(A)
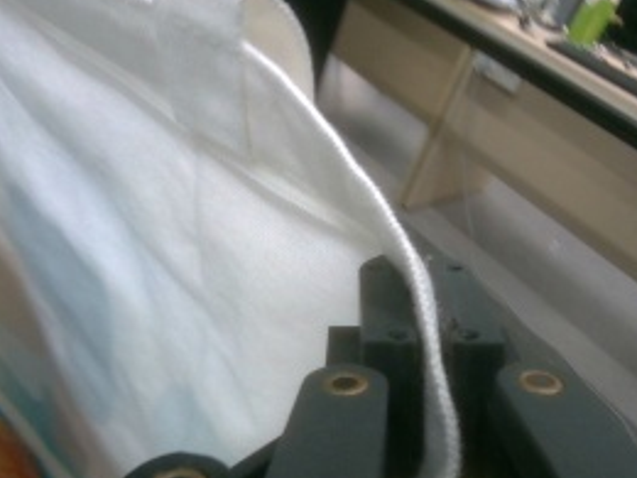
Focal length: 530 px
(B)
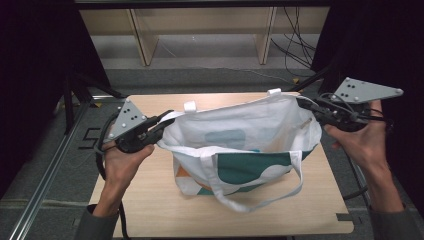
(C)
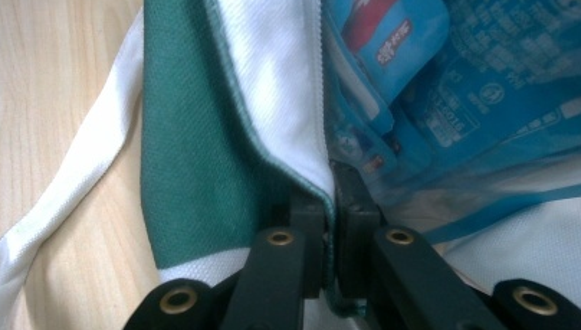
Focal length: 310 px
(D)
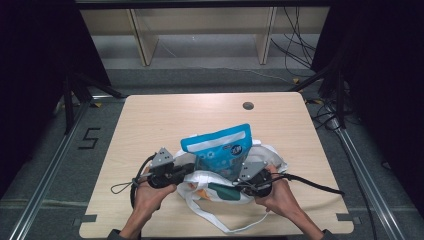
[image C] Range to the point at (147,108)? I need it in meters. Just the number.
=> 0.09
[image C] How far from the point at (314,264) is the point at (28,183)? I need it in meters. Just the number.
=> 0.15
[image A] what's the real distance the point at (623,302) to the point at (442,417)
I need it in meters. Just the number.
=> 2.25
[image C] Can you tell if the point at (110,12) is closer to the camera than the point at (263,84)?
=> No
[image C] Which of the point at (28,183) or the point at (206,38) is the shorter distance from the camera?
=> point at (206,38)
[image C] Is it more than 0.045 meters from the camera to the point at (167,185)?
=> Yes
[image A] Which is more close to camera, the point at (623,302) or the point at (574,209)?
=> point at (574,209)
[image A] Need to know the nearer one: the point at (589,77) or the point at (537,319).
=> point at (589,77)
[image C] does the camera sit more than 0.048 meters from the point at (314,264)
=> Yes
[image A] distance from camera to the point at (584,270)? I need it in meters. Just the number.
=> 2.09
